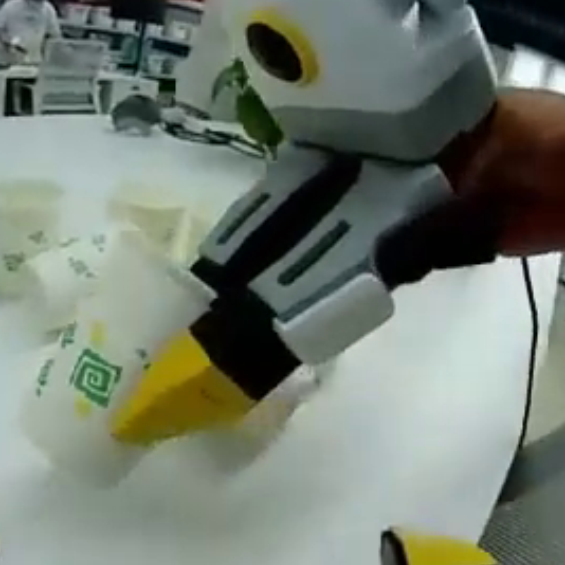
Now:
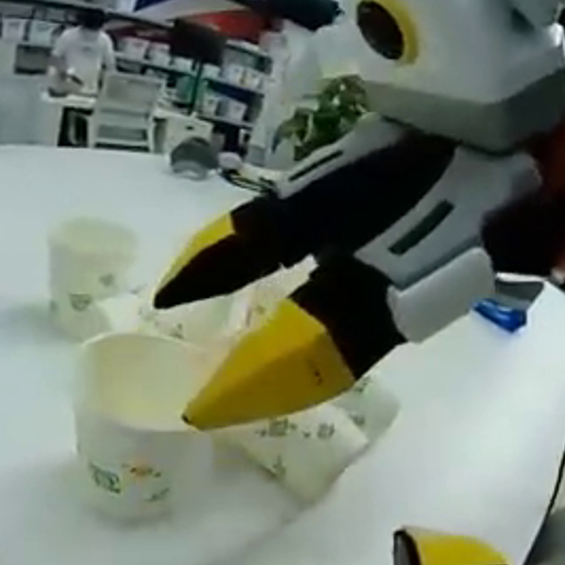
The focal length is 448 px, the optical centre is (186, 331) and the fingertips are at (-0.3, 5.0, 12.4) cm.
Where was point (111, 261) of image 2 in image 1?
[39, 218]
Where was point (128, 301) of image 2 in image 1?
[59, 256]
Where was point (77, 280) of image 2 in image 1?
[8, 240]
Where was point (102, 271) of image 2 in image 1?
[32, 229]
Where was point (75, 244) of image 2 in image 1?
[2, 205]
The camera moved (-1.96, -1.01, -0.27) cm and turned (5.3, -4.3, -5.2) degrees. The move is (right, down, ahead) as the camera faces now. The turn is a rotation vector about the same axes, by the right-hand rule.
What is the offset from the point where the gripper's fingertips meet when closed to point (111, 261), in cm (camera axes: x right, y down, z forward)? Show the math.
Same point in image 1: (39, 218)
Lens distortion: too large to triangulate
Estimated depth ~ 32.8 cm
Right of the camera = (x - centre x) * depth / focal length = (111 - 186) * 32.8 / 448 = -5.5 cm
Down from the camera = (y - centre y) * depth / focal length = (261 - 331) * 32.8 / 448 = -5.1 cm
From the fingertips = (right, down, depth) - fingertips = (-5.5, -5.1, 32.8) - (-0.3, 5.0, 12.4) = (-5.2, -10.1, 20.4) cm
If I closed now, would that point be between the fingertips? no
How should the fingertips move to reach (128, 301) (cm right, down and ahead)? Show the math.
Same point in image 1: (59, 256)
Lens distortion: too large to triangulate
Estimated depth ~ 31.8 cm
Right of the camera = (x - centre x) * depth / focal length = (128 - 186) * 31.8 / 448 = -4.1 cm
Down from the camera = (y - centre y) * depth / focal length = (301 - 331) * 31.8 / 448 = -2.1 cm
From the fingertips = (right, down, depth) - fingertips = (-4.1, -2.1, 31.8) - (-0.3, 5.0, 12.4) = (-3.8, -7.1, 19.4) cm
If I closed now, would that point be between the fingertips? no
